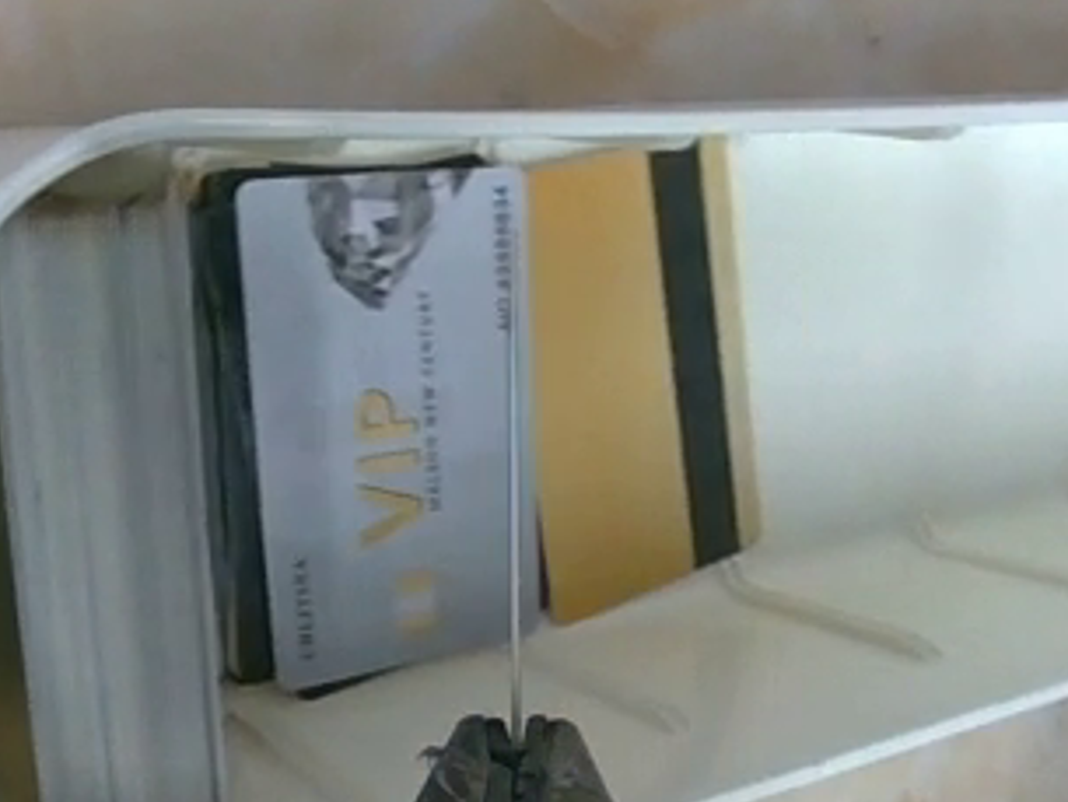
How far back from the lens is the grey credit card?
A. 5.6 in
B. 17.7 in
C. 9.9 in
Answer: C
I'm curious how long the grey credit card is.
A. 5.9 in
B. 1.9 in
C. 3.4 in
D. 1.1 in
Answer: C
